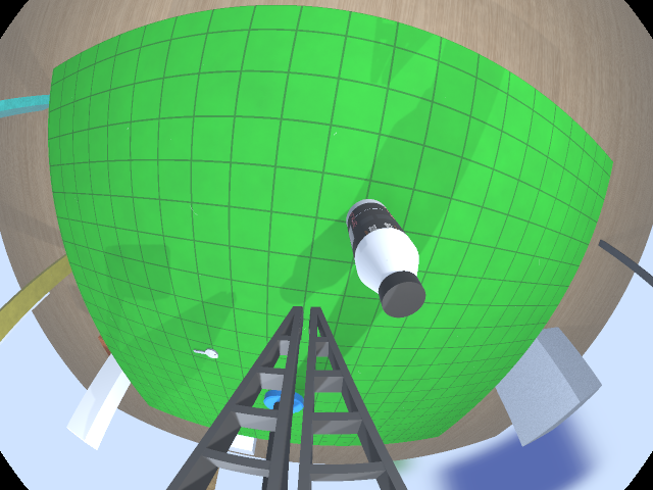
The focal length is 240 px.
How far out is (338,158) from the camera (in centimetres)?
25.1

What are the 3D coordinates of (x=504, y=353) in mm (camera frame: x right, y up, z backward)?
(429, -262, -426)

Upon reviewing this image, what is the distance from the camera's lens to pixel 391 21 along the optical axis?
0.583ft

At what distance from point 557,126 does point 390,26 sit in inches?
11.42

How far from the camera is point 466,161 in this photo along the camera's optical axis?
248mm

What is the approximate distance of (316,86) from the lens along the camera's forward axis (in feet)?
0.707

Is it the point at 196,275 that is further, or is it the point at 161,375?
the point at 161,375

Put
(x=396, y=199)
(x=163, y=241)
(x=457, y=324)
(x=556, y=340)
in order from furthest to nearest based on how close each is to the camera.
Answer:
(x=556, y=340) > (x=457, y=324) > (x=163, y=241) > (x=396, y=199)

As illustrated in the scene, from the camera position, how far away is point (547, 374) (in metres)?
1.126

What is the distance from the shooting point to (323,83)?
214mm

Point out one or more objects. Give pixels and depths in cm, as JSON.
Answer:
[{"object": "bottle", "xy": [385, 258], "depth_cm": 16.5}, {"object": "key", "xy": [208, 352], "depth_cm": 39.1}]

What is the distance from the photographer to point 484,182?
10.17 inches

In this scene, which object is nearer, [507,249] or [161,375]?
[507,249]

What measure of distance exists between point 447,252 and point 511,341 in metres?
0.351

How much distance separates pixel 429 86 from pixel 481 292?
318 mm

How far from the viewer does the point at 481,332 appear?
38.1cm

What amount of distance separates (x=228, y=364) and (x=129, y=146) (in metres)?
0.422

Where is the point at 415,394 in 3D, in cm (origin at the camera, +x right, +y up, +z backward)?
(21.4, -35.8, -47.1)
